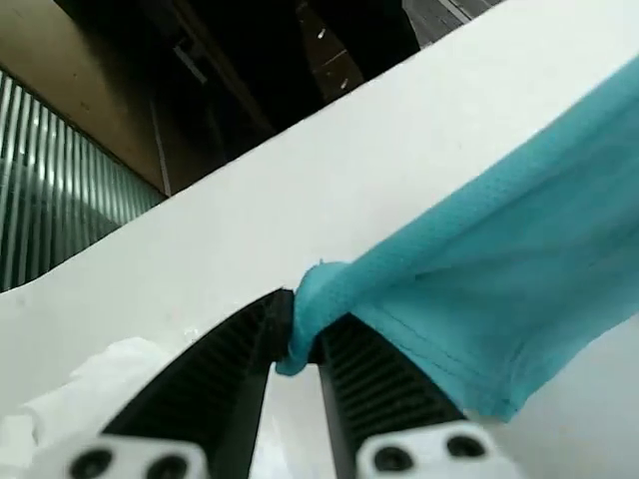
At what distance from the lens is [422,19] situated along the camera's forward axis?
1.64 m

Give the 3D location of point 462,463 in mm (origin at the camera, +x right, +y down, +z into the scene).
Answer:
(24, 36, 72)

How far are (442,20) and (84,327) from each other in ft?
5.14

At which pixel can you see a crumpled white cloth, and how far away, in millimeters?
[91,383], 339 millimeters

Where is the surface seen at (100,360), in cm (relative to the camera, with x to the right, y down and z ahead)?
(-17.0, 10.4, 37.1)

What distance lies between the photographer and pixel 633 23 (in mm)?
441

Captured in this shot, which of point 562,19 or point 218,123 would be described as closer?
point 562,19

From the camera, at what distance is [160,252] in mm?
502

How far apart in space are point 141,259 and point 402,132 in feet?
1.04

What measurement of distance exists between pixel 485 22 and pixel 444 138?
158 millimetres

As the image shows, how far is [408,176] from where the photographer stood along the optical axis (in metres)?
0.44

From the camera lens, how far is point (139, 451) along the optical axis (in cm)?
7.3

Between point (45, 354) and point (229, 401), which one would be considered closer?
point (229, 401)

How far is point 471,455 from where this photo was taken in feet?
0.25

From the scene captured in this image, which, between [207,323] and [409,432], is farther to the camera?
[207,323]

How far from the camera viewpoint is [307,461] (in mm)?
355

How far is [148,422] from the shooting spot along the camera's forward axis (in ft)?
0.27

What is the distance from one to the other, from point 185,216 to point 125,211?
43.1cm
